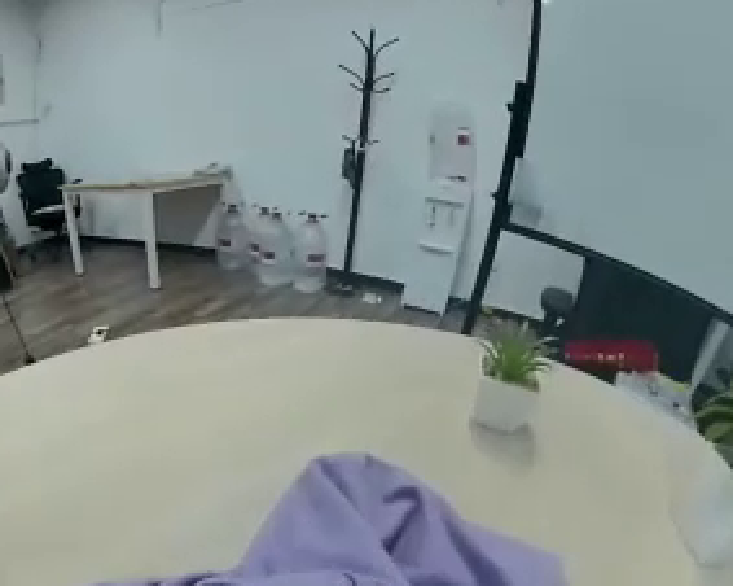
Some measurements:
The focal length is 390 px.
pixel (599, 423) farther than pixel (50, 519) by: 0.23 m.
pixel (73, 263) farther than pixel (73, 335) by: 1.00 m.
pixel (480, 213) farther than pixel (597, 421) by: 2.28 m.
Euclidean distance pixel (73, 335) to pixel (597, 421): 2.36 m.
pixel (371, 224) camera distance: 2.87 m.
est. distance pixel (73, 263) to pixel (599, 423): 3.65 m.
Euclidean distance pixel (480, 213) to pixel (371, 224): 0.71 m.
